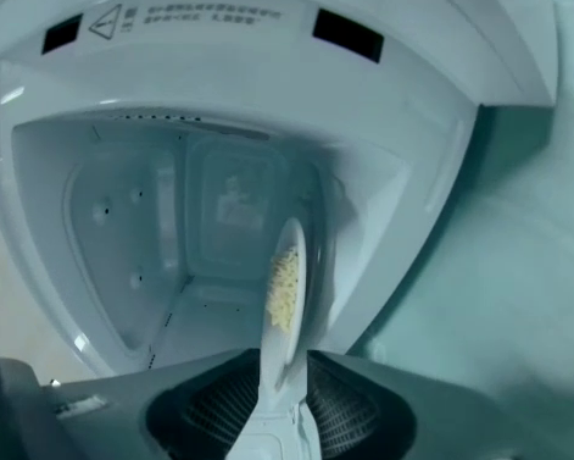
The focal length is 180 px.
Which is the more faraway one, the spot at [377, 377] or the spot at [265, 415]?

the spot at [265, 415]

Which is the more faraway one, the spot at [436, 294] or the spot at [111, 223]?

the spot at [111, 223]

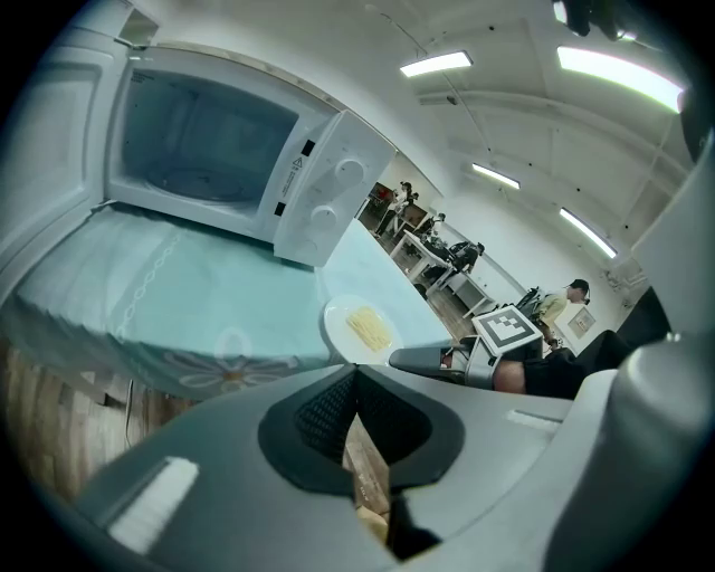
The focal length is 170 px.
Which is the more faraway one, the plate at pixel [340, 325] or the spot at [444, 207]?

the spot at [444, 207]

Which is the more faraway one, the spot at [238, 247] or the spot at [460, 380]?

the spot at [238, 247]

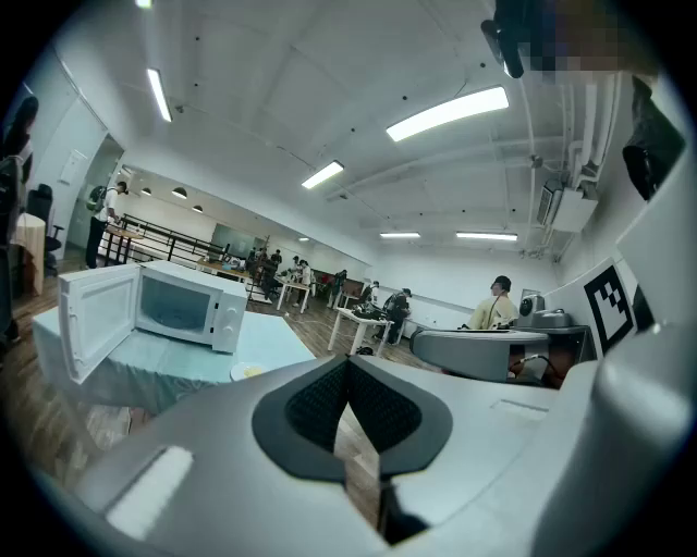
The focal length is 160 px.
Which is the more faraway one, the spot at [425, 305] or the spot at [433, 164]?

the spot at [425, 305]

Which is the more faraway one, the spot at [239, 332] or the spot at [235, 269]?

the spot at [235, 269]

